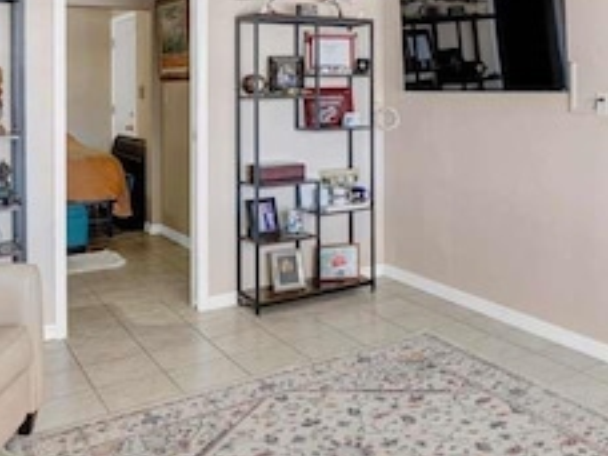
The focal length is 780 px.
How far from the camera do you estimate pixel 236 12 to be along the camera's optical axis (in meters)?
4.75

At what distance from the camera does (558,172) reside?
3.87m

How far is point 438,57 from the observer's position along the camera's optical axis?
456 centimetres

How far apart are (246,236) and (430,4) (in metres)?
1.79

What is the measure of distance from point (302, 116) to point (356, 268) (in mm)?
1037

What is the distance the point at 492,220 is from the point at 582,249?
0.72 m

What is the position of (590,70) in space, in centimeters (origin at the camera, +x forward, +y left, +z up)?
(354, -139, 76)

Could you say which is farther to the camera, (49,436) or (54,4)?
(54,4)

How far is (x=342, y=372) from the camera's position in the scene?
373cm

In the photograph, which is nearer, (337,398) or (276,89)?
(337,398)

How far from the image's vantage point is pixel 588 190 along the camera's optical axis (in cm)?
368

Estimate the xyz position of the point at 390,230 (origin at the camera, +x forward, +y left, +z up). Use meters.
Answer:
(5.38, -0.61, -0.01)

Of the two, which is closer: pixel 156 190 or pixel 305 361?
pixel 305 361

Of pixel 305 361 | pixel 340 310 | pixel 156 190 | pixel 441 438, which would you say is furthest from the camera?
pixel 156 190

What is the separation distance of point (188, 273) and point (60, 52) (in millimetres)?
1996

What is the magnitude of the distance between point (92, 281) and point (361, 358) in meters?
2.49

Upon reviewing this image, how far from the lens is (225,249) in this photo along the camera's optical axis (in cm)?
496

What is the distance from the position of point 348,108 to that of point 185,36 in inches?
73.1

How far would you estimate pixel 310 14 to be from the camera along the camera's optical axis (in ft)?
16.0

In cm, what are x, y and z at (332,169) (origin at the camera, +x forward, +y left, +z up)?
(516, -20, 40)

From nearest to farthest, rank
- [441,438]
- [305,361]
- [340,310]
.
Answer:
[441,438] < [305,361] < [340,310]

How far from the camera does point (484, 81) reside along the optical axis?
4.24 meters

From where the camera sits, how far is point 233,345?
425cm
